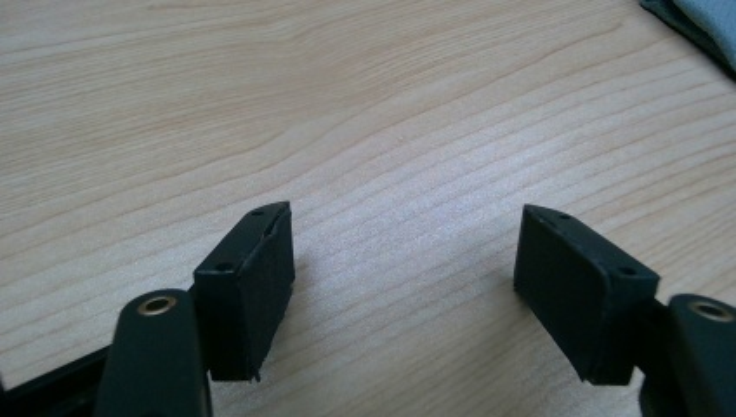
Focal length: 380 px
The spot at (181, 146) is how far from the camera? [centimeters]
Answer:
12.9cm
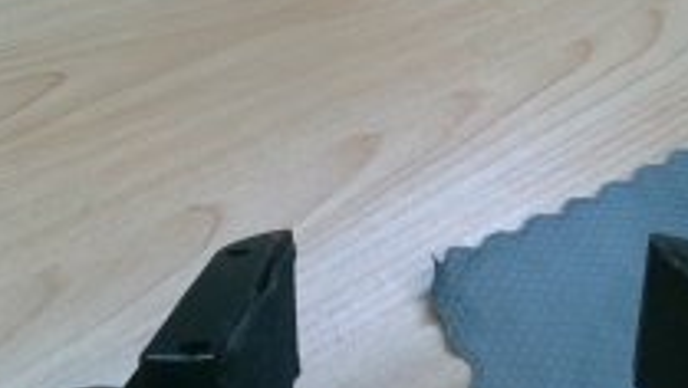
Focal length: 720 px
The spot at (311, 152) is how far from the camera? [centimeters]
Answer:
20.5cm
